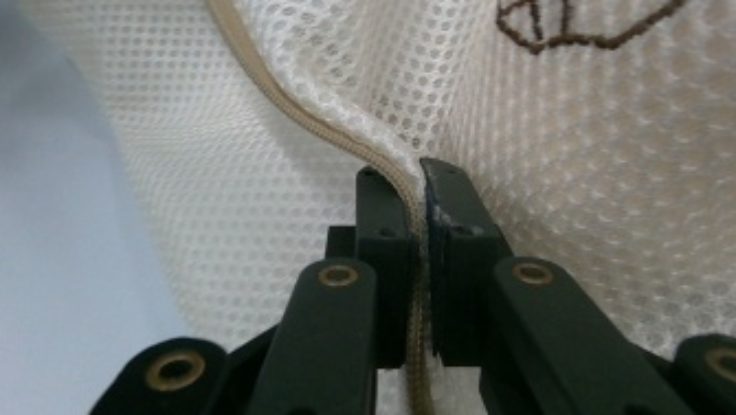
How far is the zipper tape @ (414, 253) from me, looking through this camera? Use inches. Roughly 3.4 inches.
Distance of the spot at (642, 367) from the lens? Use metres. Depth: 0.053 metres.
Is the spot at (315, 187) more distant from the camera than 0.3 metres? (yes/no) No
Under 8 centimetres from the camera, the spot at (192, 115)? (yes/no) No
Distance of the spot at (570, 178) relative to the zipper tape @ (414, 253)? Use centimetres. About 4.8 centimetres, straight-line.
